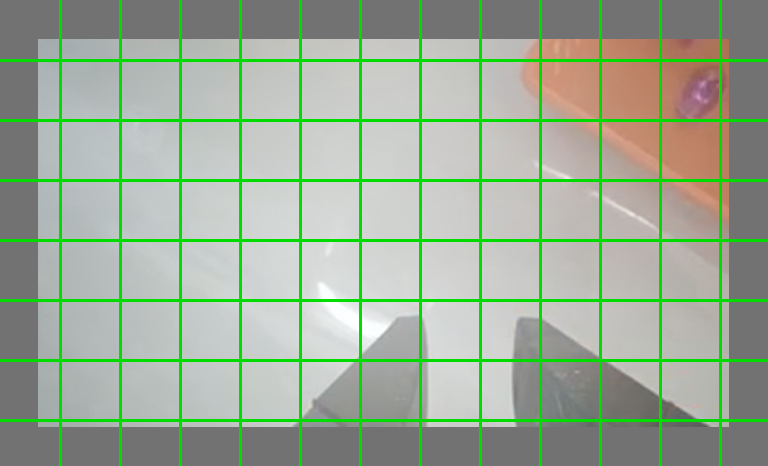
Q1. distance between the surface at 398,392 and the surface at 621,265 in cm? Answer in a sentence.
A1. Taking depth into account, the surface at 398,392 and the surface at 621,265 are 22cm apart.

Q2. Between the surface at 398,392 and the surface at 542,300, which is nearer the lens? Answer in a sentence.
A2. The nearer to the camera, of the surface at 542,300 and the surface at 398,392, is the surface at 398,392.

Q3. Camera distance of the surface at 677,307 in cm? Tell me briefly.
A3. From the lens, the surface at 677,307 is about 27cm away.

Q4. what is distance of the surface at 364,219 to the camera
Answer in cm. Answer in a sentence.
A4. The range from the camera to the surface at 364,219 is 29cm.

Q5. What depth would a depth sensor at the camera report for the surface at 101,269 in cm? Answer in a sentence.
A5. The estimated depth of the surface at 101,269 from the camera is 30cm.

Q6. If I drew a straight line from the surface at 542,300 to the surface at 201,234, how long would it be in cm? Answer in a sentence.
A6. A string stretched from the surface at 542,300 to the surface at 201,234 would measure 15cm.

